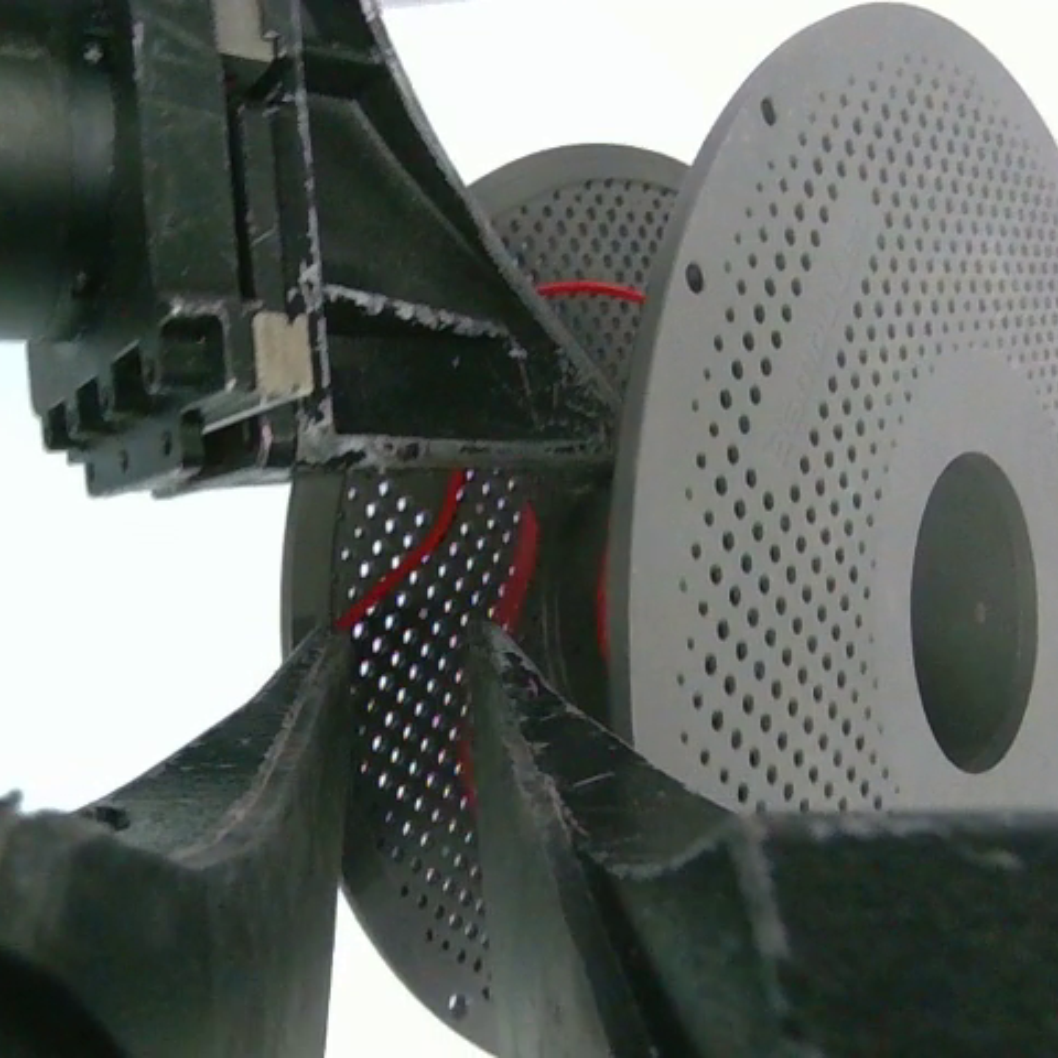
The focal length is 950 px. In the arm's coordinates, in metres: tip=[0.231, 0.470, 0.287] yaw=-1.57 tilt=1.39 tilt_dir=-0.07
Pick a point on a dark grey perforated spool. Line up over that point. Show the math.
Dark grey perforated spool: at (880, 380)
Going straight down, the gripper lands at: (160, 875)
Error right in the picture ≈ 0.055 m
Error up in the picture ≈ 0.030 m
Picture right, in the arm's axes = (cos(yaw), sin(yaw)) = (cos(-1.57), sin(-1.57)) = (0.001, -1.000)
Picture up, in the arm's axes = (-sin(yaw), cos(yaw)) = (1.000, 0.001)
Move = error right × picture right + error up × picture up = 0.055 × (0.001, -1.000) + 0.030 × (1.000, 0.001) = (0.030, -0.055) m
Goal = tip + move = (0.231, 0.470) + (0.030, -0.055) = (0.261, 0.415) m
Length of the move = √(0.030² + (-0.055)²) = 0.063 m
Lined up before moving (within 0.02 m)? 0.063 ≥ 0.02, so no
